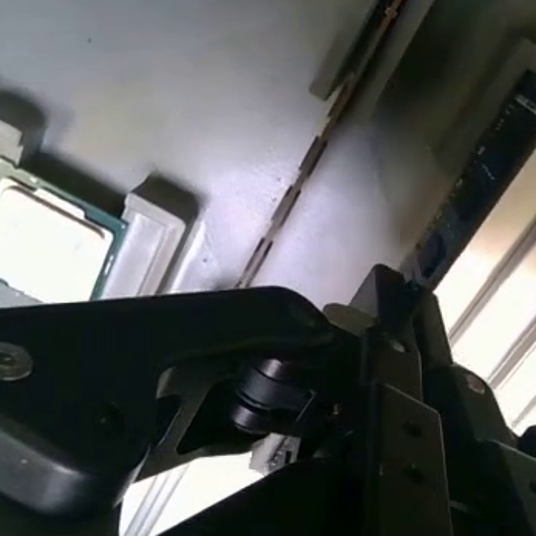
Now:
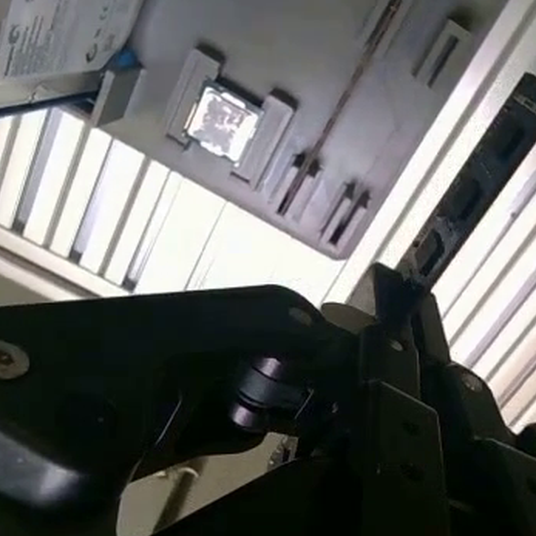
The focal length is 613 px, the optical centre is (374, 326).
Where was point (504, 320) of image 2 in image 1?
out of view
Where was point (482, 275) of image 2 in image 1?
out of view
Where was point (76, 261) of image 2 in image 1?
out of view
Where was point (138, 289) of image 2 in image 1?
out of view
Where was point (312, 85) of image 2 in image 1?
[225, 171]
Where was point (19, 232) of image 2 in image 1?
out of view
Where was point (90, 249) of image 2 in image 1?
out of view
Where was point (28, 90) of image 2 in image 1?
out of view
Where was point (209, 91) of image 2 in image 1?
[7, 187]
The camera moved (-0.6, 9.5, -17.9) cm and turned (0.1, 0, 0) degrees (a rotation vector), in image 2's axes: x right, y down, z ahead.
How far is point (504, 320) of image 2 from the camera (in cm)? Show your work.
In image 1: out of view, so can't triangulate
Depth: about 42.4 cm
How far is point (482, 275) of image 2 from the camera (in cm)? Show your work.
In image 1: out of view, so can't triangulate
Depth: about 40.8 cm
